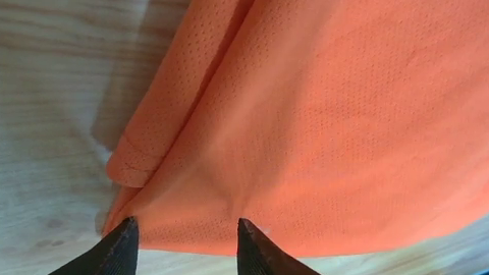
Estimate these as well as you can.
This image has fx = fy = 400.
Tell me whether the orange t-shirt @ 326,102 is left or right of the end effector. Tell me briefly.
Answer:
From what I can see, right.
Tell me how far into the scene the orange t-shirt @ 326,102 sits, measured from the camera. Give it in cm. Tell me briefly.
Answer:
Close to 14.2 centimeters.
